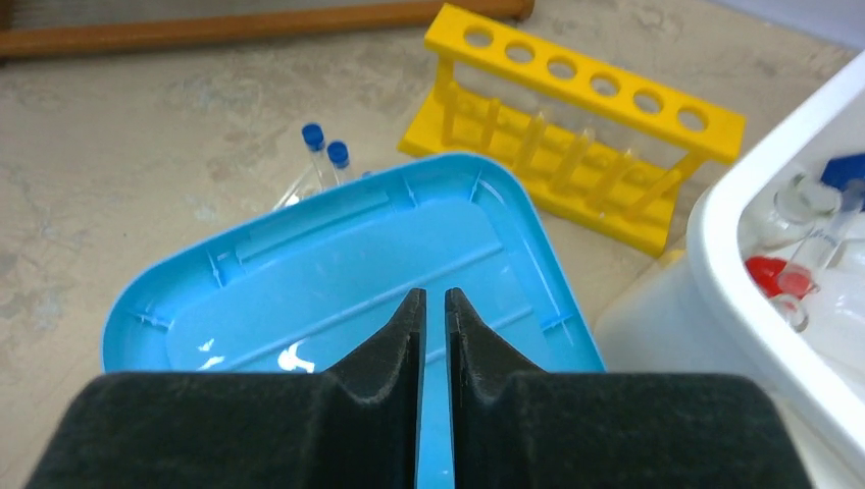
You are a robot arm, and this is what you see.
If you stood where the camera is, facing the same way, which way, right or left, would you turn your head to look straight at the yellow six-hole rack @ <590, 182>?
Right.
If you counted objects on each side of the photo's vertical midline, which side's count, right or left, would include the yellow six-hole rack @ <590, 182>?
Right.
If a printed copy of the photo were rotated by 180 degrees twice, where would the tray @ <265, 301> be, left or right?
Left.
